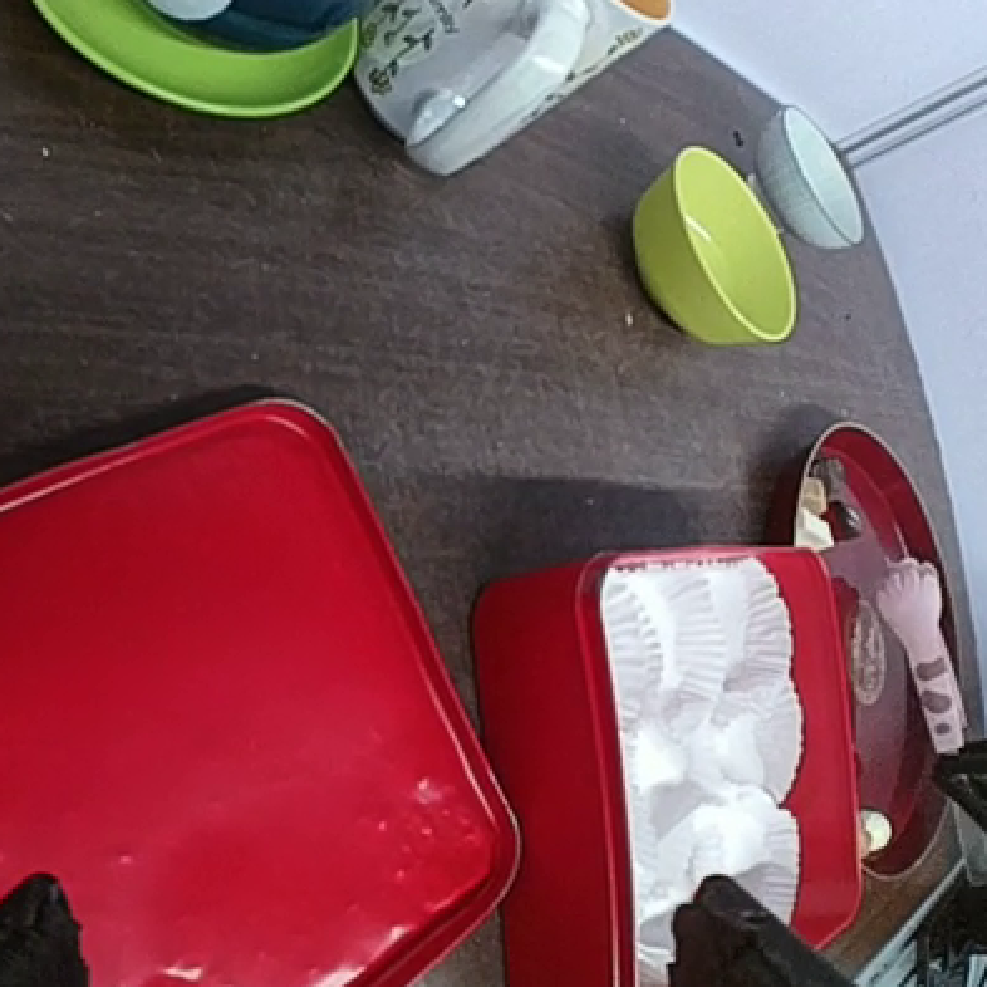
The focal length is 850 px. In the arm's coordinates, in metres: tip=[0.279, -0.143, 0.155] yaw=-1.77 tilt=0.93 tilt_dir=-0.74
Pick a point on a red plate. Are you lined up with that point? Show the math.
Red plate: at (144, 674)
Spot straight below the gripper: (75, 834)
Gap right in the image ≈ 0.017 m
Gap up in the image ≈ 0.046 m
Image right, in the arm's axes = (cos(yaw), sin(yaw)) = (cos(-1.77), sin(-1.77)) = (-0.198, -0.980)
Image up, in the arm's axes = (-sin(yaw), cos(yaw)) = (0.980, -0.198)
Move = gap right × image right + gap up × image up = 0.017 × (-0.198, -0.980) + 0.046 × (0.980, -0.198) = (0.042, -0.026) m
New position = tip + move = (0.279, -0.143) + (0.042, -0.026) = (0.321, -0.169) m
Distance to move = √(0.042² + (-0.026)²) = 0.049 m
Lined up (within 0.02 m)? 0.049 ≥ 0.02, so no
